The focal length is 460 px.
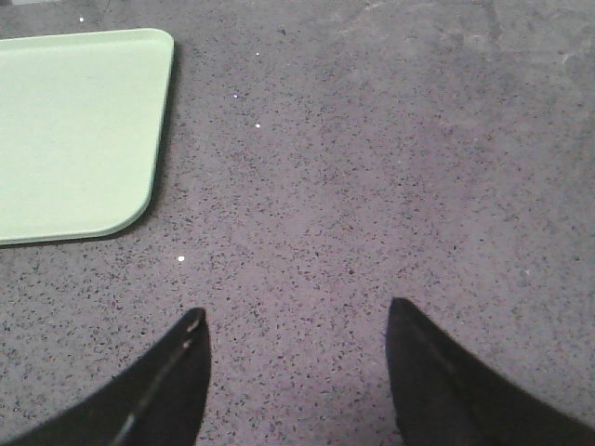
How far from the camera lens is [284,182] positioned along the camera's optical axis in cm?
36.0

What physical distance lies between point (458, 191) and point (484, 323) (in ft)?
0.35

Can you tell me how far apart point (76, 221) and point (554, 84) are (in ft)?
1.38

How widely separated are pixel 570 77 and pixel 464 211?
0.20 metres

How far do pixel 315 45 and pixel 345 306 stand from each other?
29.6 cm

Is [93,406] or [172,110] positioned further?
[172,110]

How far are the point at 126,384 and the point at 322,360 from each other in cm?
20.5

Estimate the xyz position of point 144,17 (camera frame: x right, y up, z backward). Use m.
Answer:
(-0.171, 0.222, -0.526)

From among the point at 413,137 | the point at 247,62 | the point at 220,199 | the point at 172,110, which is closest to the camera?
the point at 220,199

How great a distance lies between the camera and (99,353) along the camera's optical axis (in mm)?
280

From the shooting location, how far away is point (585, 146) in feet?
1.21

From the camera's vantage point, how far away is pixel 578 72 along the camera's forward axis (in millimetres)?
428

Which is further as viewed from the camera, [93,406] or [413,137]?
[413,137]

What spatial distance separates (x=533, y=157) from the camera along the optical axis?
0.36 metres

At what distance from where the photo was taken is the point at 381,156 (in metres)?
0.37

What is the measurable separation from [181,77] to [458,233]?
29.9 centimetres

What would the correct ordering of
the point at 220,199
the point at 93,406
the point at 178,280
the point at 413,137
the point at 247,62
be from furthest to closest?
the point at 247,62
the point at 413,137
the point at 220,199
the point at 178,280
the point at 93,406

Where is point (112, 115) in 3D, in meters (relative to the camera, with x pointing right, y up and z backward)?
(-0.165, 0.087, -0.415)

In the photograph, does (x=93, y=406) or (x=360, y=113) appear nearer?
(x=93, y=406)

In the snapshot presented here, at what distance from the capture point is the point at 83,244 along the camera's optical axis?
13.02 inches

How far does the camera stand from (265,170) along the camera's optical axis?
1.208 feet

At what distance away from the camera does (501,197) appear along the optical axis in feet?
1.12

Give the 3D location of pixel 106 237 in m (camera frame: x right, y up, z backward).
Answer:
(-0.137, -0.018, -0.334)
